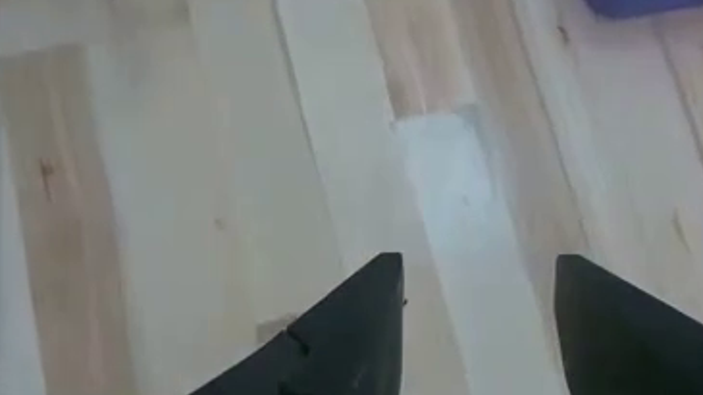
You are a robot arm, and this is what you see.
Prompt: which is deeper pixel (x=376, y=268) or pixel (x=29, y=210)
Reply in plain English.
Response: Ranking pixel (x=376, y=268) and pixel (x=29, y=210) by depth, the farther comes out as pixel (x=29, y=210).

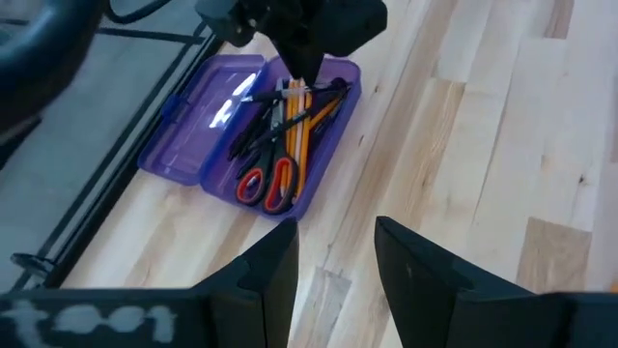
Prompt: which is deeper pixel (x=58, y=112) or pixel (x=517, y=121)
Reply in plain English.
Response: Ranking pixel (x=58, y=112) and pixel (x=517, y=121) by depth, the farther comes out as pixel (x=58, y=112).

